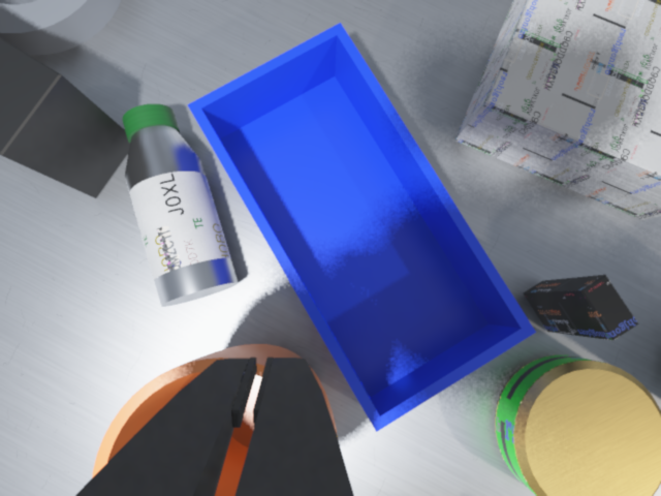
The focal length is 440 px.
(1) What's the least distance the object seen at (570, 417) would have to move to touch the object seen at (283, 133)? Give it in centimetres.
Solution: 2.7
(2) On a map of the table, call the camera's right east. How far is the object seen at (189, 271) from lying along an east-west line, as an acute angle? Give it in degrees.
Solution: 72
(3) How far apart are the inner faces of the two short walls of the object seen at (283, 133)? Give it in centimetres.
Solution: 18.7
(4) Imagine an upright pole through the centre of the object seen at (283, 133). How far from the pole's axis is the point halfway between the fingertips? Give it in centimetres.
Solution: 7.0
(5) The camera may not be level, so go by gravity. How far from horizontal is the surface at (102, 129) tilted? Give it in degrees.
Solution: 90
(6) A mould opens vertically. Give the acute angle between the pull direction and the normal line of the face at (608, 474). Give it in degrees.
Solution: 0
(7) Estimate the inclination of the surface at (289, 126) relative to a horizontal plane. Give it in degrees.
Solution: 0
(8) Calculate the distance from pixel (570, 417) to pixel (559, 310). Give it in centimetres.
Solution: 5.7
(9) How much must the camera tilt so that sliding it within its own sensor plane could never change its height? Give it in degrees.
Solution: 7
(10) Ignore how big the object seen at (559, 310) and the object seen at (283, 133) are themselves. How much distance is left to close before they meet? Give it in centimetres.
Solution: 2.5
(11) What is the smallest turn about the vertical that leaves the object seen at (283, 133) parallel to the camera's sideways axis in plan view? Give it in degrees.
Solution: 59
